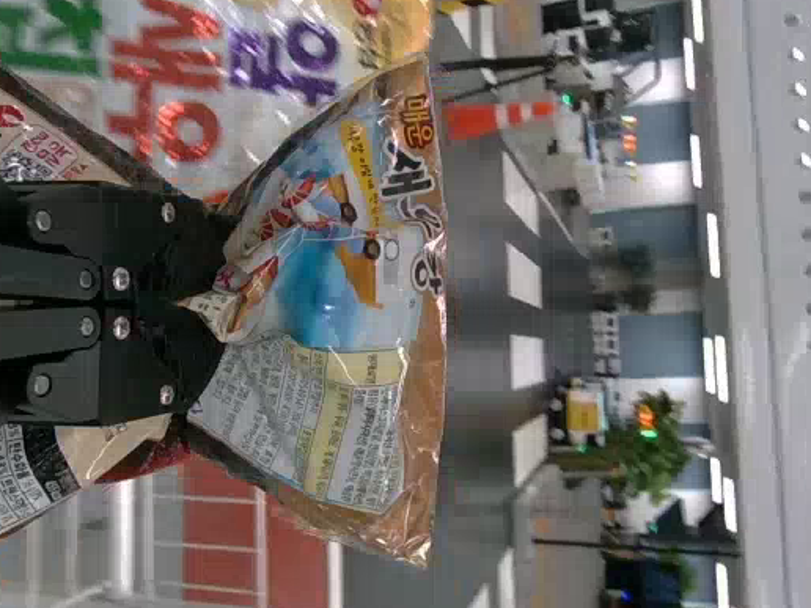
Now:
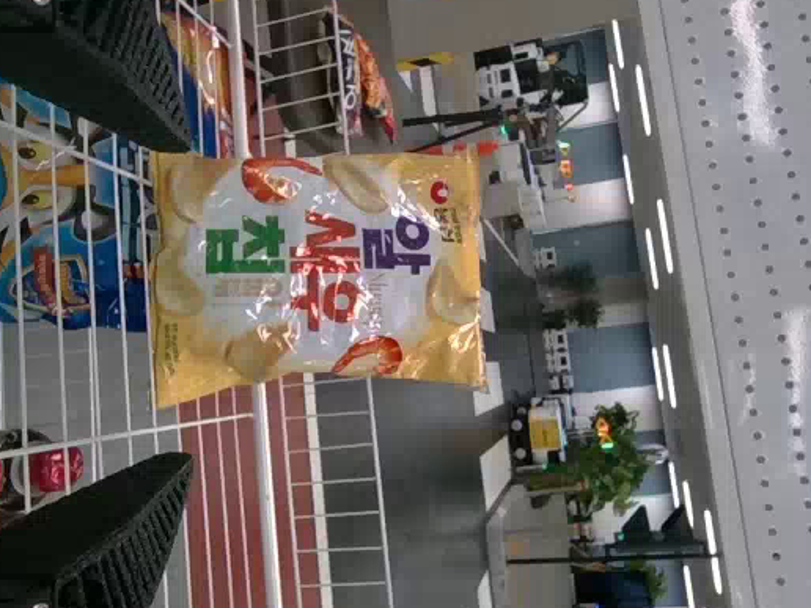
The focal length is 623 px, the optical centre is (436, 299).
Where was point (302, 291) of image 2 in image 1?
[126, 109]
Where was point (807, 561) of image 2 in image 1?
out of view
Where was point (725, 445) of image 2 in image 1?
[762, 391]
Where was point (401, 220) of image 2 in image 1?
[295, 25]
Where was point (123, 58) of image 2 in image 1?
moved
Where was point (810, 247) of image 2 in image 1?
out of view
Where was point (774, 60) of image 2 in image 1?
out of view
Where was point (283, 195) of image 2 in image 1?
out of view
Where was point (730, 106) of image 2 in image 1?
out of view
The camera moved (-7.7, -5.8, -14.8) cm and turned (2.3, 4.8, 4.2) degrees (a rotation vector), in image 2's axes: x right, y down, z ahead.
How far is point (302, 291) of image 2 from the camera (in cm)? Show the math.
In image 1: (126, 109)
Lens distortion: small
Corrected for the turn = (126, 109) rotated by (-2.3, -4.8, -4.2) degrees = (49, 154)
Parallax in x = 49 - 302 = -253 px
Pixels from centre = 49 - 436 = -387 px
Depth = (focal length * move right - pixels from centre * move ahead) / parallax = (623 * (-7.7) - (-387) * (-14.8)) / (-253) = (-4797.1 - 5727.6) / (-253) = -10524.7 / (-253) = 41.6 cm
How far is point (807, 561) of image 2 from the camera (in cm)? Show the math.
In image 1: out of view, so can't triangulate
Depth ≈ 39.1 cm
